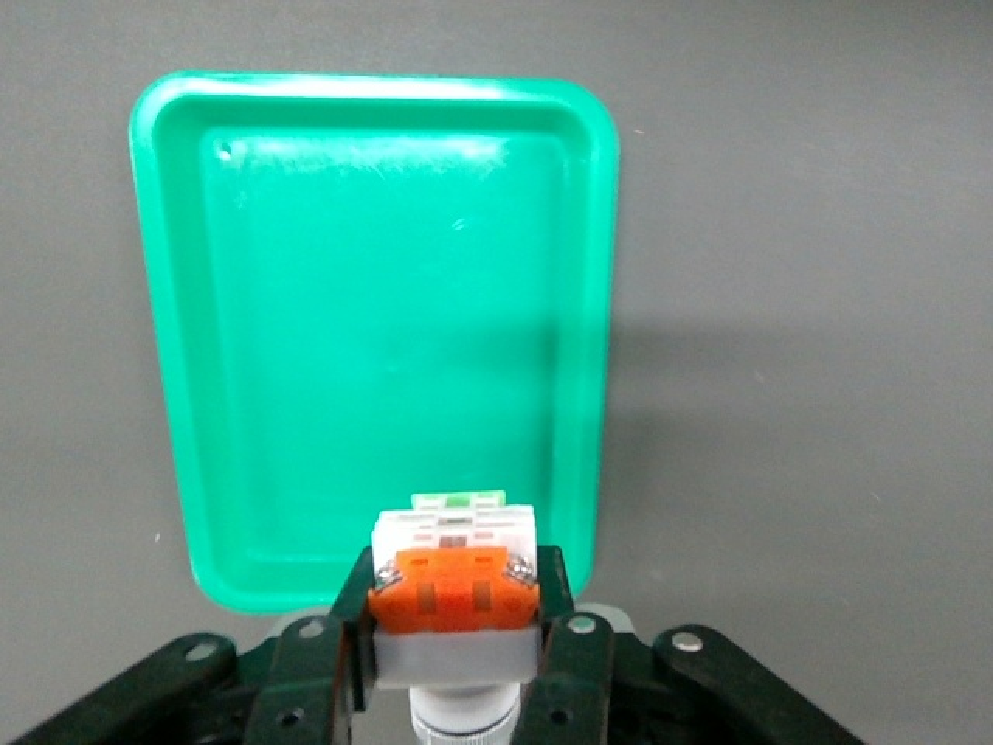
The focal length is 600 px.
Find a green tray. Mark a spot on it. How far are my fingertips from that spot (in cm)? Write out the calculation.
Where the fingertips would meet: pixel (463, 606), depth ≈ 16.4 cm
Green tray: pixel (377, 252), depth ≈ 36.8 cm
Ahead = object depth - fingertip depth = 36.8 - 16.4 = 20.4 cm
Right of the fingertips ≈ -6.5 cm
Down from the fingertips ≈ -14.0 cm
Straight-line distance = √(ahead² + right² + down²) = √(20.4² + (-6.5)² + (-14.0)²) = 25.6 cm
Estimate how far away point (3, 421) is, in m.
0.39
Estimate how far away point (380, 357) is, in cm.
38.6
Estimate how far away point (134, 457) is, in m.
0.40
